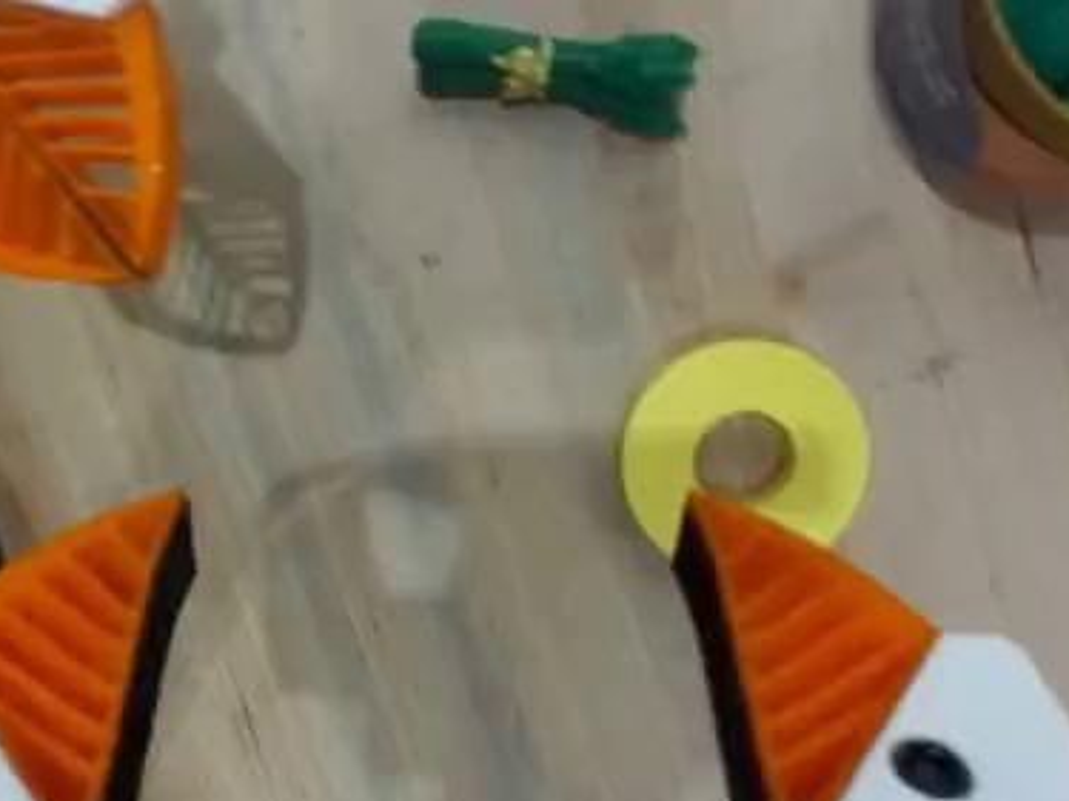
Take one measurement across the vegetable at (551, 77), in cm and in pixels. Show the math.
Physical size ≈ 9.4 cm
Endpoints: (418, 68), (688, 88)
Size in pixels = √((688 − 418)² + (88 − 68)²) = 271 px
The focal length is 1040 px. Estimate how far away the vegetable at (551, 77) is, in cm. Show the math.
Depth = focal length × physical size / size in pixels = 1040 × 9.4 / 271 = 36.1 cm
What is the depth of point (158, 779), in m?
0.42
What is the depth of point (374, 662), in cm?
41.4
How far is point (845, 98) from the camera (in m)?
0.38
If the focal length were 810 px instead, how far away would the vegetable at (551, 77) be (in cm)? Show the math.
Depth = focal length × physical size / size in pixels = 810 × 9.4 / 271 = 28.1 cm
